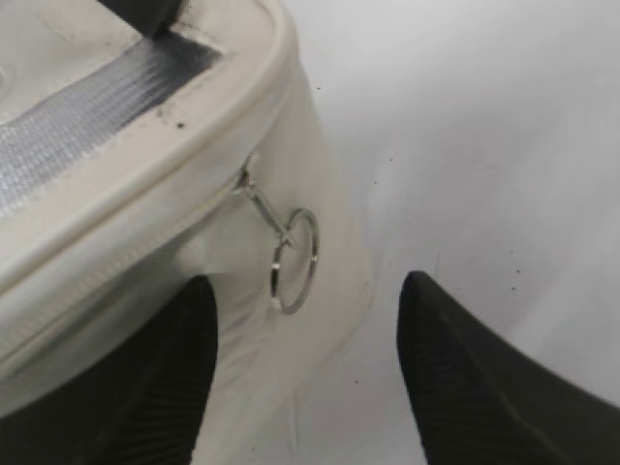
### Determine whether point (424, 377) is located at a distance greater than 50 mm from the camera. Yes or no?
yes

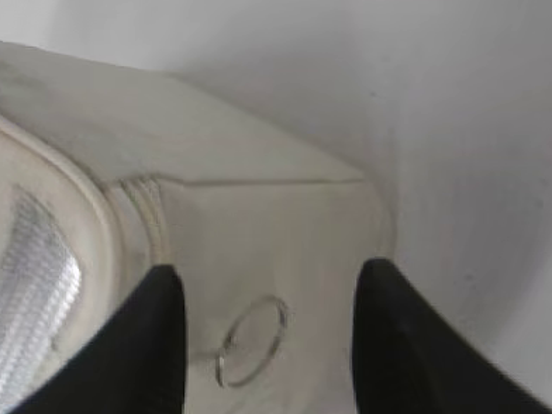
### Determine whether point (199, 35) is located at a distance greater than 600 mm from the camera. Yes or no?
no

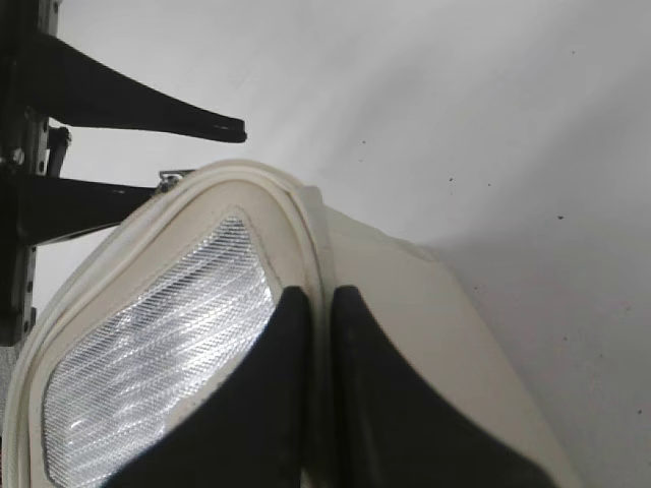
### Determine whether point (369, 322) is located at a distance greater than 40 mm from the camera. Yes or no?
yes

